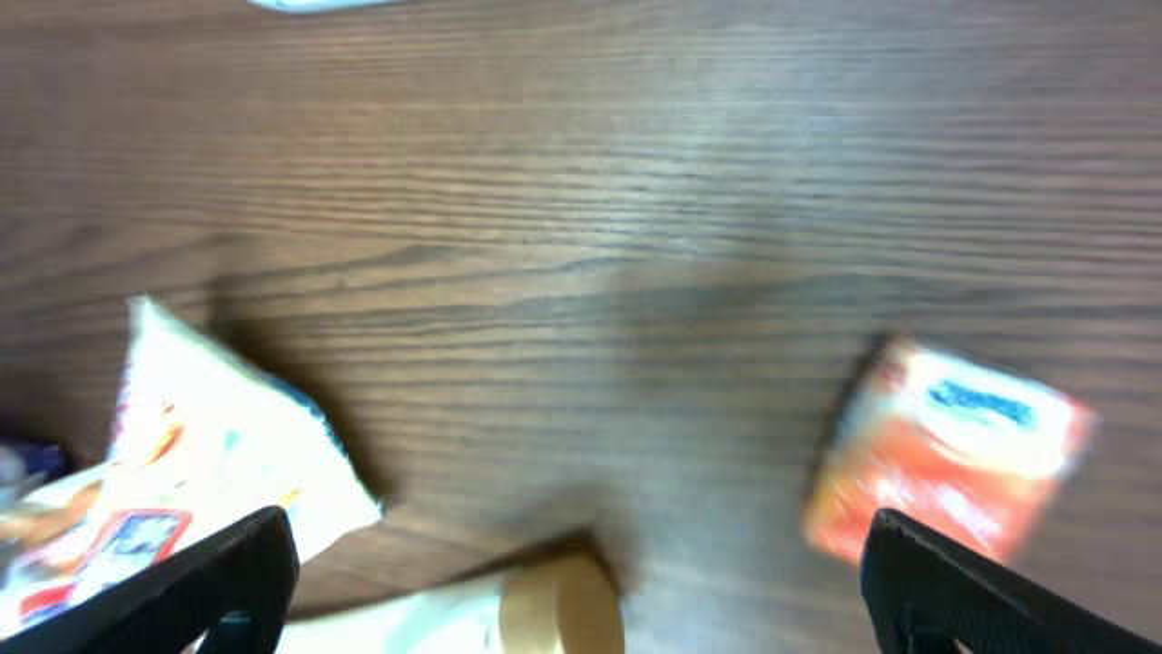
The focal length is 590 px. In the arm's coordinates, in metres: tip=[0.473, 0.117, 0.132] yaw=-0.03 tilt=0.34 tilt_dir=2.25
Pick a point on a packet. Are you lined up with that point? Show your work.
Packet: pixel (957, 444)
Where the gripper would land: (658, 355)
Gap right in the image ~ 0.096 m
Gap up in the image ~ -0.016 m
Image right, in the arm's axes = (cos(yaw), sin(yaw)) = (cos(-0.03), sin(-0.03)) = (1.000, -0.030)
Image up, in the arm's axes = (-sin(yaw), cos(yaw)) = (0.030, 1.000)
Move = gap right * image right + gap up * image up = 0.096 * (1.000, -0.030) + (-0.016) * (0.030, 1.000) = (0.096, -0.019) m
Goal = tip + move = (0.473, 0.117) + (0.096, -0.019) = (0.569, 0.098) m
Distance to move = sqrt(0.096**2 + (-0.019)**2) = 0.098 m
Lined up (within 0.02 m)? 0.098 >= 0.02, so no
